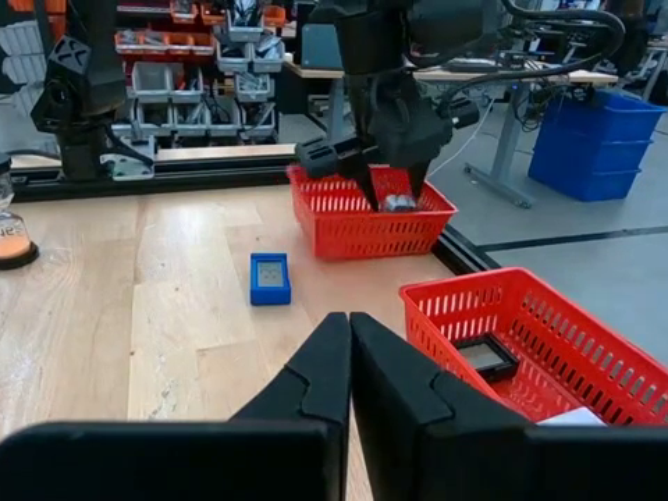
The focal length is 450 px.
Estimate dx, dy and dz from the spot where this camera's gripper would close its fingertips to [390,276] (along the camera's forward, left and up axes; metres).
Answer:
(0.332, -0.050, -0.006)

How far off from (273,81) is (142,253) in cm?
178.7

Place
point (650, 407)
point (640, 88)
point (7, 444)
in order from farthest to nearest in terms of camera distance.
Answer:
point (640, 88) → point (650, 407) → point (7, 444)

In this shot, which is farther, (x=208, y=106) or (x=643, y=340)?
(x=208, y=106)

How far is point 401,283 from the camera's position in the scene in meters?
0.434

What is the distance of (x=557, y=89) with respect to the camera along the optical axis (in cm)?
268.6

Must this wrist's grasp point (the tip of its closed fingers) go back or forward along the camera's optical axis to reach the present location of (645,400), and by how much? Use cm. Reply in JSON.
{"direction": "forward", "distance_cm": 16.8}

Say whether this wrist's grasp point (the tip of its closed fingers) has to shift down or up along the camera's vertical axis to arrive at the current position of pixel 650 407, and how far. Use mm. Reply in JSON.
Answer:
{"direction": "down", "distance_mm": 73}

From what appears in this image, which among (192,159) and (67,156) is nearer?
(67,156)

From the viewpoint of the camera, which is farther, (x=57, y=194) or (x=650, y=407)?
(x=57, y=194)

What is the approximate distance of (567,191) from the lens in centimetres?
286.5

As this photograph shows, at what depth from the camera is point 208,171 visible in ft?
1.975

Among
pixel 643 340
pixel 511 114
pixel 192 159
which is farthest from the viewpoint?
pixel 511 114

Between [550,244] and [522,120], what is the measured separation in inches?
31.30

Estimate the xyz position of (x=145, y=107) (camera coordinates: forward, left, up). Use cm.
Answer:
(196.9, 84.8, 64.0)

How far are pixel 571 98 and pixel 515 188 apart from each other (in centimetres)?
58.7

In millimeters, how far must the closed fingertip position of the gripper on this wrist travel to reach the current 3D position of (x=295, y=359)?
34

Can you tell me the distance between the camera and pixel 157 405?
28.3 cm

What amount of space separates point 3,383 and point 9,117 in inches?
143.78

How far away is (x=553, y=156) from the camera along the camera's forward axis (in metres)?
2.911

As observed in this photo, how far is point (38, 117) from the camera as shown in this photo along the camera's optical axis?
0.492m

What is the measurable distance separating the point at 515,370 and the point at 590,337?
52mm

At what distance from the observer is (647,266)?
215.9cm

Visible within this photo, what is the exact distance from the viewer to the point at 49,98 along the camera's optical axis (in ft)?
1.579

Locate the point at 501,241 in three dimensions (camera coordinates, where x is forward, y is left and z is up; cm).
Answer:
(226.9, -81.5, 4.4)

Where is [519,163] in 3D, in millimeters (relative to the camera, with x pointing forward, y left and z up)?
(3345, -1330, 627)

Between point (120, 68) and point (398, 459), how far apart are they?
22.38 inches
